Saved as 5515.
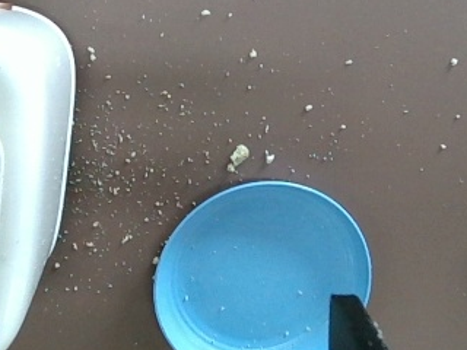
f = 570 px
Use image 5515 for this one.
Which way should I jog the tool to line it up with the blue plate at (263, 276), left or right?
Right

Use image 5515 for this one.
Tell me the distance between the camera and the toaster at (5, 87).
0.311 meters

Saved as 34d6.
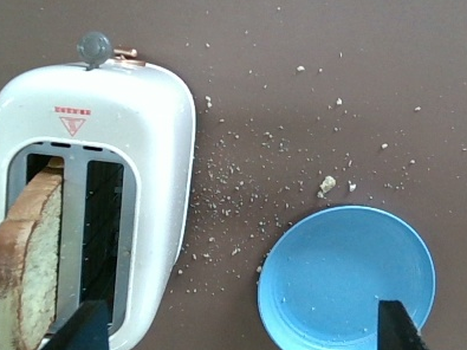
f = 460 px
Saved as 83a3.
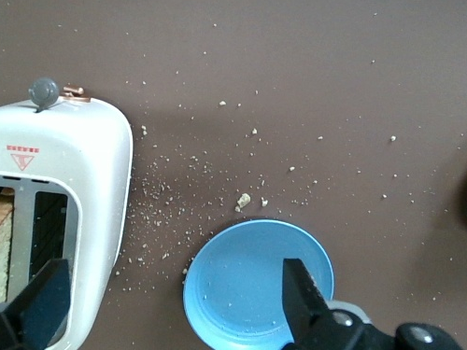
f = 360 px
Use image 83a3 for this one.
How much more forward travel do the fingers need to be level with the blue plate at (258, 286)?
0.306 meters

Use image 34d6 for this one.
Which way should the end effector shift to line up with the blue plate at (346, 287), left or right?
Right

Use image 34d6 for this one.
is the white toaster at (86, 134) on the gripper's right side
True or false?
False

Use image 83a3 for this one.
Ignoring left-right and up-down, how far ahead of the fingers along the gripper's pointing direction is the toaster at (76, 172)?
0.119 meters

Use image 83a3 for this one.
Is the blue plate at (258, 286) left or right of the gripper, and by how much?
Right 0.088 meters

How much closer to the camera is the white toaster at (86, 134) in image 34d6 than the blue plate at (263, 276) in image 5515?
0.210 meters

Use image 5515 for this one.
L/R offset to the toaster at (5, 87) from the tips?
Left 0.098 meters

